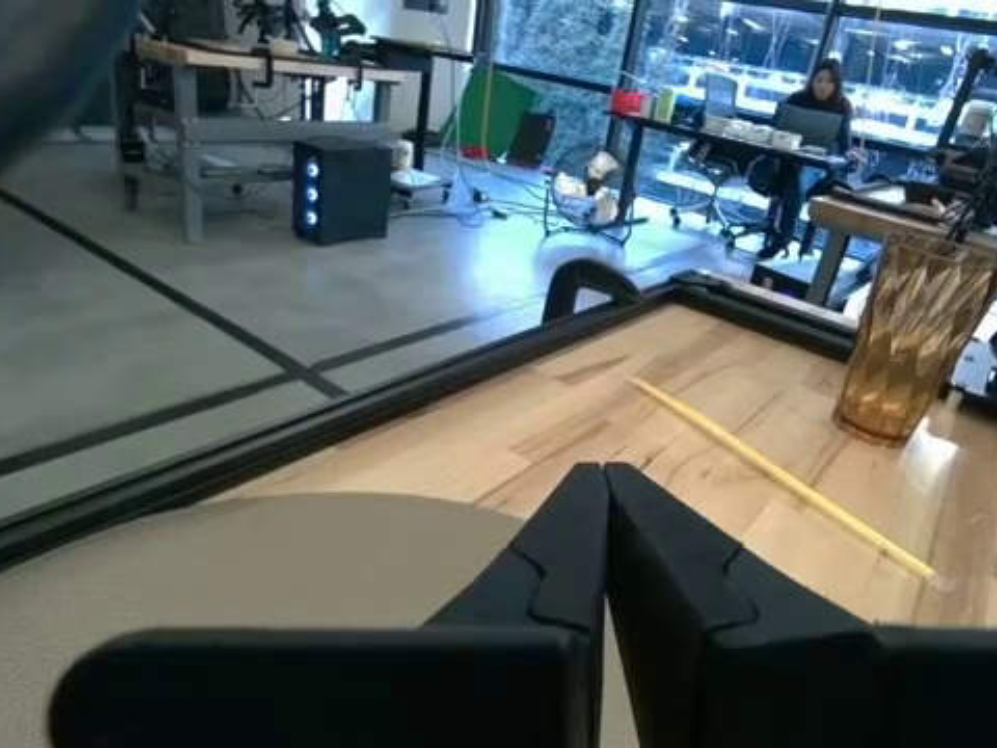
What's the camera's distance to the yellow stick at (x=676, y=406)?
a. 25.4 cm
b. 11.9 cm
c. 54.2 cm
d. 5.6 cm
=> c.
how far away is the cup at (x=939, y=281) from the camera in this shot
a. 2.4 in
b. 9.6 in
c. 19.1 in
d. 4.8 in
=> c.
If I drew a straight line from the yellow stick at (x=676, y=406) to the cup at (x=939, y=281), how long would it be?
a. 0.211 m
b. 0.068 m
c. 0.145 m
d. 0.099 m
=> a.
